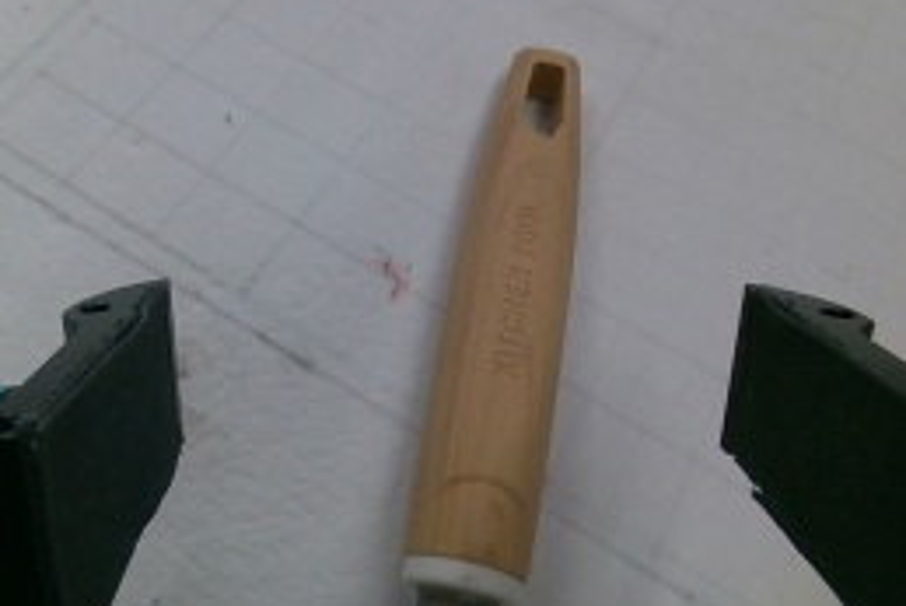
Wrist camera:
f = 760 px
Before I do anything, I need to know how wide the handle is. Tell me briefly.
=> The span of the handle from edge to edge is 22 mm.
